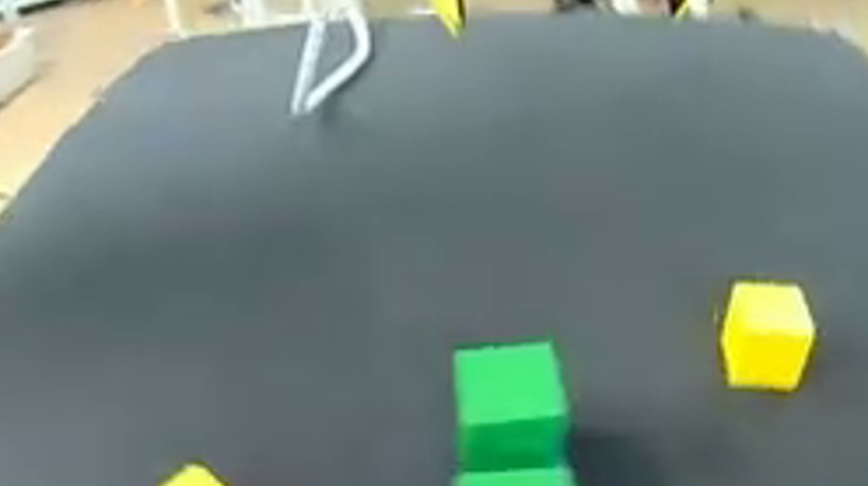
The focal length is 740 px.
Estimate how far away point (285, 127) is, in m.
0.468
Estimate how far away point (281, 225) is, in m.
0.383
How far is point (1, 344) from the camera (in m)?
0.320
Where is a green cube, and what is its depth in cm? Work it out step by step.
Position in the image: (516, 414)
Edge pixels: (460, 410), (565, 404)
Size in pixels = √((565 − 460)² + (410 − 404)²) = 105 px
True size ≈ 3.0 cm
Depth = focal length × true size / size in pixels = 740 × 3.0 / 105 = 21.1 cm
